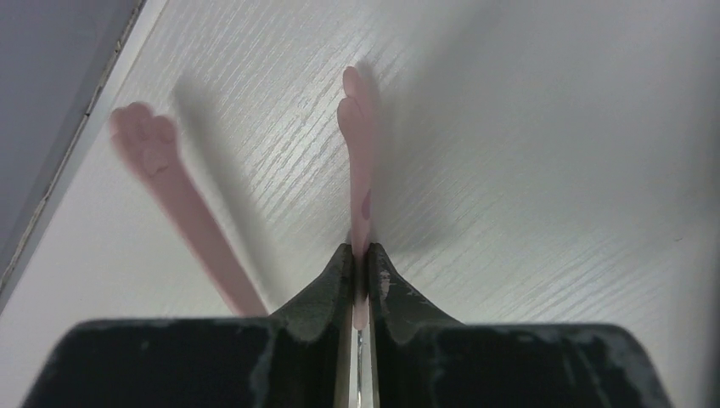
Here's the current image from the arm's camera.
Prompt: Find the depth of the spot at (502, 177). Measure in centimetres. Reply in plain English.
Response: It's about 13.4 centimetres away.

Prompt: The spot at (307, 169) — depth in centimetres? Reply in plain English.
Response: 14.1 centimetres from the camera.

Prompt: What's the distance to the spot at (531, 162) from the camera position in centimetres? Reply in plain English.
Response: About 13.1 centimetres from the camera.

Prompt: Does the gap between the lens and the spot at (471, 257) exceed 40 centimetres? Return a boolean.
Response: False

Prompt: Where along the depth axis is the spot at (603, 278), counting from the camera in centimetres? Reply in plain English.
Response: About 14.5 centimetres.

